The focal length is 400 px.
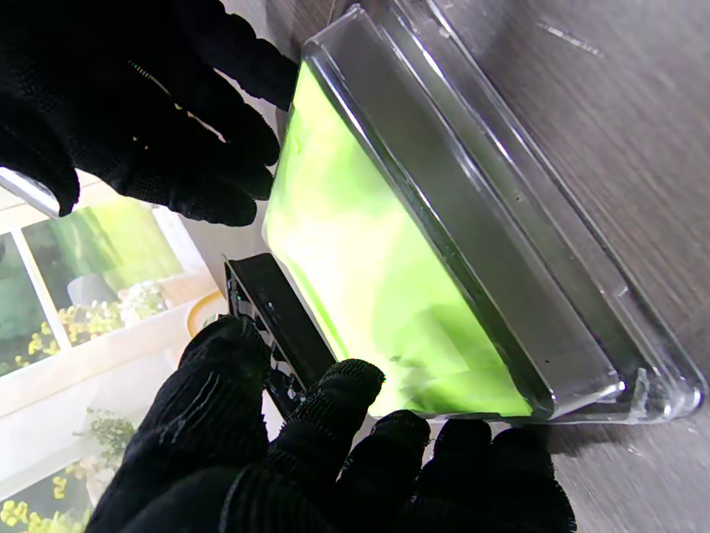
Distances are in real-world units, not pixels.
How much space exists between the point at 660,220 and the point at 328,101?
0.080 metres

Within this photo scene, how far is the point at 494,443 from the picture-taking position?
0.117m

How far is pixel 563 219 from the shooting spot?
0.096m

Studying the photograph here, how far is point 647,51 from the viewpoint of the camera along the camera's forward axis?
0.254 ft

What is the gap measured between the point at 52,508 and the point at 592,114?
0.567 meters

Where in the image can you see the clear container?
(455, 243)

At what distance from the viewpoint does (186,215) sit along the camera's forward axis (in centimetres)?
17.0

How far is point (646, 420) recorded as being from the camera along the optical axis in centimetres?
10.5

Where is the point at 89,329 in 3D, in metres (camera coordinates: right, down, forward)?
(-0.343, 0.081, 0.493)

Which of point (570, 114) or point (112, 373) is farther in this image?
point (112, 373)

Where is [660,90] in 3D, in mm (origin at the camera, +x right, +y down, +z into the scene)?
(55, -32, 78)

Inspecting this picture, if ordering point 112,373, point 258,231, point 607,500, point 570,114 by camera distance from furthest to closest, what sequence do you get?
point 112,373, point 258,231, point 607,500, point 570,114

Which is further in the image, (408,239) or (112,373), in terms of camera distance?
(112,373)

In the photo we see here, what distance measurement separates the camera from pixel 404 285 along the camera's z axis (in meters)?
0.116

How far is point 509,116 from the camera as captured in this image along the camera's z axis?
9.6 centimetres

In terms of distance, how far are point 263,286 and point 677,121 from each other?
25.7 cm

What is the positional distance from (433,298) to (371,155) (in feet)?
0.132

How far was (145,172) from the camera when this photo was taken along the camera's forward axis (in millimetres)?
159
